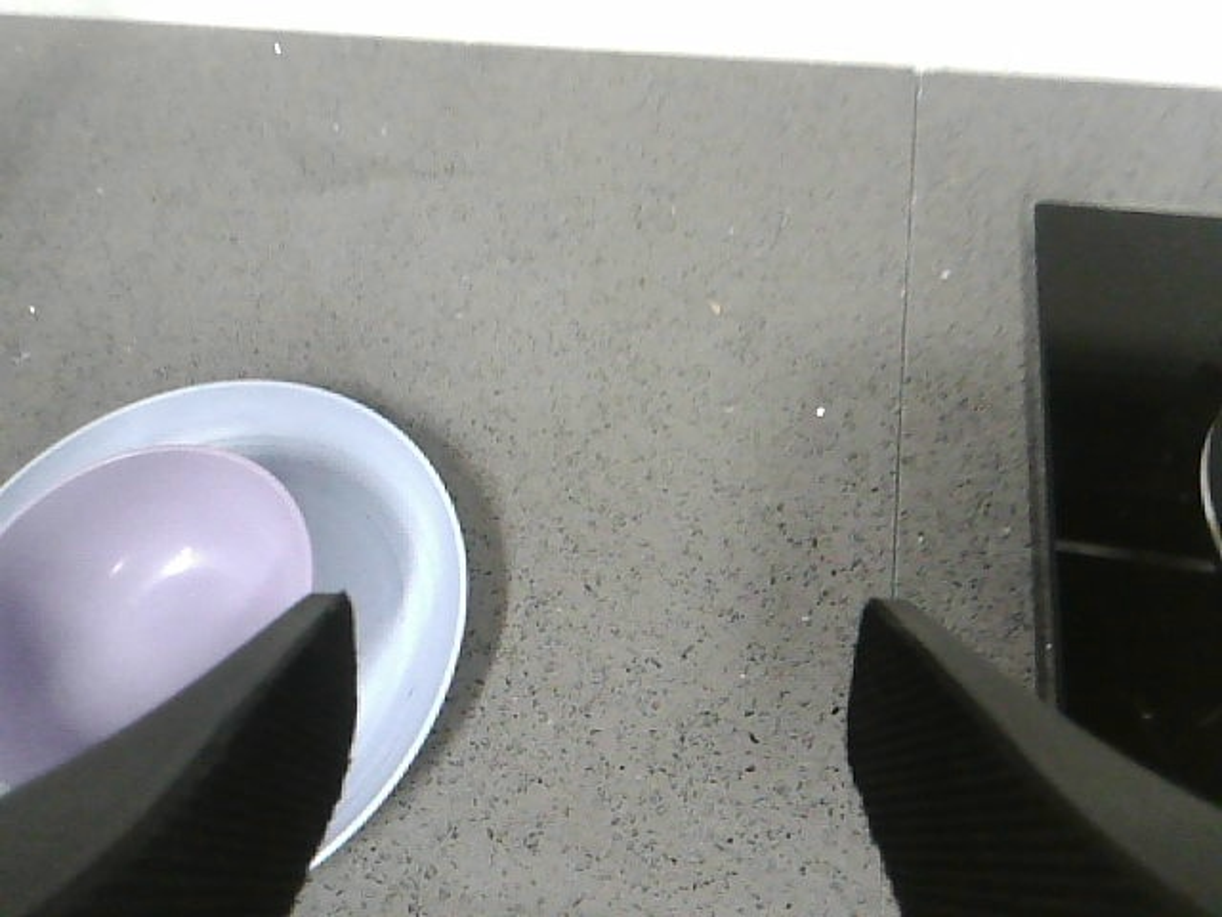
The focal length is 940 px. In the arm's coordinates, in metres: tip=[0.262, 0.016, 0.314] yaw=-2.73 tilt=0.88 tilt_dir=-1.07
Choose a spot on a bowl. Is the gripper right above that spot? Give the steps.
Bowl: at (163, 554)
Spot straight below the gripper: (664, 860)
Error right in the picture ≈ -0.209 m
Error up in the picture ≈ 0.118 m
Picture right, in the arm's axes = (cos(yaw), sin(yaw)) = (cos(-2.73), sin(-2.73)) = (-0.916, -0.400)
Picture up, in the arm's axes = (-sin(yaw), cos(yaw)) = (0.400, -0.916)
Move = error right × picture right + error up × picture up = -0.209 × (-0.916, -0.400) + 0.118 × (0.400, -0.916) = (0.239, -0.024) m
New position = tip + move = (0.262, 0.016) + (0.239, -0.024) = (0.501, -0.008) m
Length of the move = √(0.239² + (-0.024)²) = 0.240 m
Lined up (within 0.02 m)? 0.240 ≥ 0.02, so no
